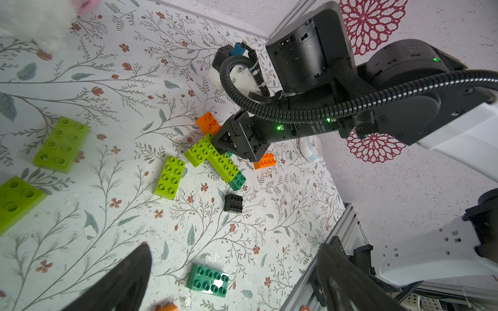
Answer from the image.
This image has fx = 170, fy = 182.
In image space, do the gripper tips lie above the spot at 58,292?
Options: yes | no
yes
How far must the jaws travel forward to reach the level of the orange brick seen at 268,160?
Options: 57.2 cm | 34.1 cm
34.1 cm
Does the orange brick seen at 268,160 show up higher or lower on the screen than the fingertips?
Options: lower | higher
higher
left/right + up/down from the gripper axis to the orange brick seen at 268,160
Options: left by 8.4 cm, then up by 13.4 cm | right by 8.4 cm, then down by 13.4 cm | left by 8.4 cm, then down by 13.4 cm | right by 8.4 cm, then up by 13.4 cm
right by 8.4 cm, then down by 13.4 cm
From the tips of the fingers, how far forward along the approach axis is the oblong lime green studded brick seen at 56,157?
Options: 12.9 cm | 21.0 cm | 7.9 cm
12.9 cm
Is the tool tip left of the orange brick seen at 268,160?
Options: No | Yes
Yes
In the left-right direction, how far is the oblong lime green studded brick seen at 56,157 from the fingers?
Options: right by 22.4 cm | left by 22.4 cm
left by 22.4 cm
